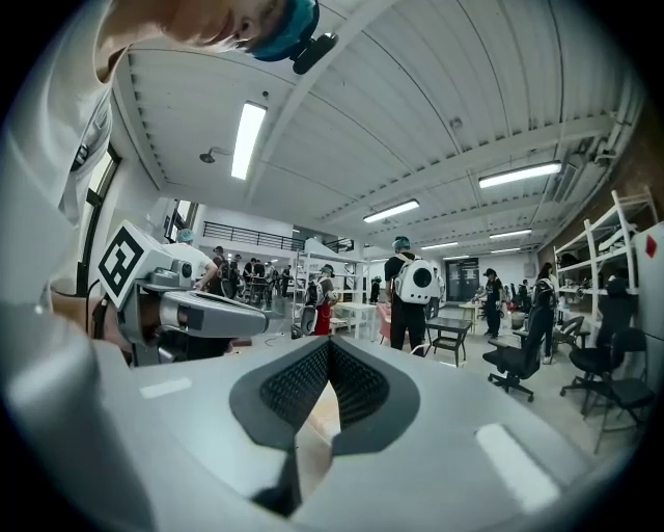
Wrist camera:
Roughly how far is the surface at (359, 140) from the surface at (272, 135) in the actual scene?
3.5 ft
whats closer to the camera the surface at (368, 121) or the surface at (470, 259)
the surface at (368, 121)
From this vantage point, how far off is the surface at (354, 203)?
10.6 ft
